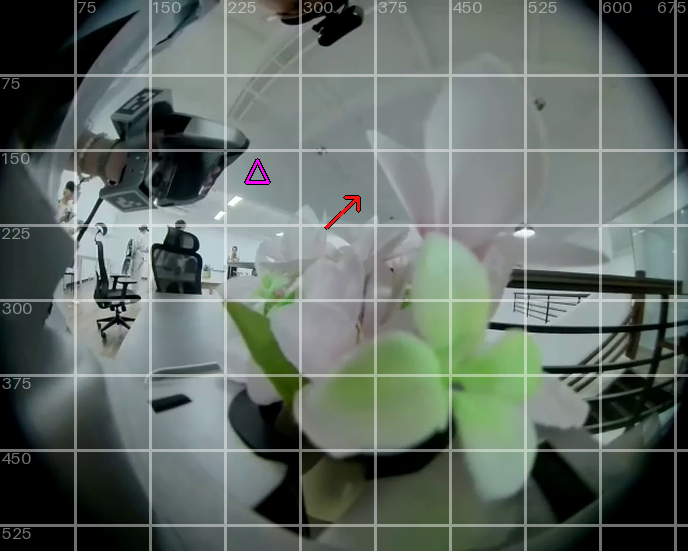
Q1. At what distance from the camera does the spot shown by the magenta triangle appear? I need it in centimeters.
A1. 270 centimetres

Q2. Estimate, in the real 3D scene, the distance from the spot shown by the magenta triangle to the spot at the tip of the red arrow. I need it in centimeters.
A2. 256 centimetres

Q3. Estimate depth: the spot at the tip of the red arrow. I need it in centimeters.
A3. 414 centimetres

